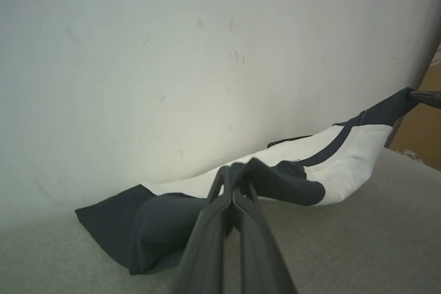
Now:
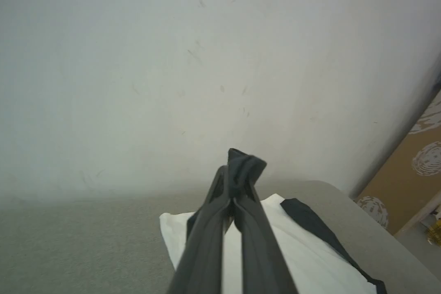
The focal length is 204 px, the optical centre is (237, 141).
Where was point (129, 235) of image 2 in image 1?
[100, 251]
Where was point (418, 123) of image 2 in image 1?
[439, 50]
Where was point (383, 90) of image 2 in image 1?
[396, 14]
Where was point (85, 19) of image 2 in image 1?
out of view
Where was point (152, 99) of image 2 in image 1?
[103, 52]
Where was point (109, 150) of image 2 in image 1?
[64, 140]
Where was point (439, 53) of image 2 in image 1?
out of view
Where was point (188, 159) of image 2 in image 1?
[178, 137]
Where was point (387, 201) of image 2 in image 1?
[421, 149]
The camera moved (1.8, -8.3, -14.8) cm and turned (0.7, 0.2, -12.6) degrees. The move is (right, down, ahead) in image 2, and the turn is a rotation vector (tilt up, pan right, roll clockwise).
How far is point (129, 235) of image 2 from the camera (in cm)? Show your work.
Match in image 1: (100, 251)
Lens distortion: small
Corrected for the turn = (100, 251) rotated by (-0.7, -0.2, 12.6) degrees = (77, 222)
Shift in x = 77 − 129 = -52 px
Pixels from centre = 77 − 237 = -160 px
Depth = (focal length × move right − pixels from centre × move ahead) / shift = (204 × 1.8 − (-160) × (-14.8)) / (-52) = (367.2 − 2368) / (-52) = -2000.8 / (-52) = 38.5 cm
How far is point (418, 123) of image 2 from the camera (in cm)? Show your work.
Match in image 1: (439, 50)
Lens distortion: too large to triangulate
Depth ≈ 91.4 cm
